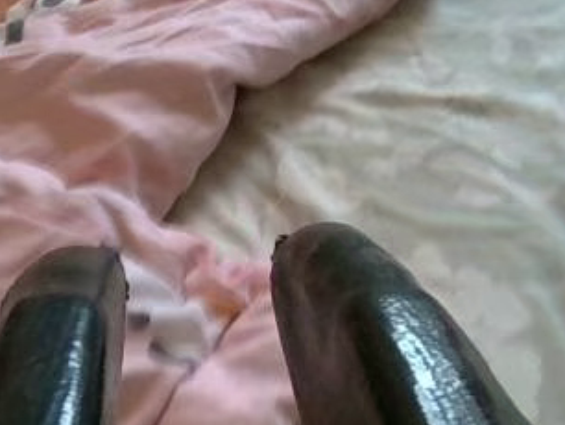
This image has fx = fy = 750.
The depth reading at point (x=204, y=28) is 43.8cm.
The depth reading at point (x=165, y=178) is 36.7cm.
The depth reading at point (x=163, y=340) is 27.6cm.
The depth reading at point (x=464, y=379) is 6.6cm.
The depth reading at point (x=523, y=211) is 41.6cm.
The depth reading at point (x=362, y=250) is 8.8cm.
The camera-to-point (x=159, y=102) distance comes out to 38.0cm.
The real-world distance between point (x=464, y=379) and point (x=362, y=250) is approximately 2.5cm.
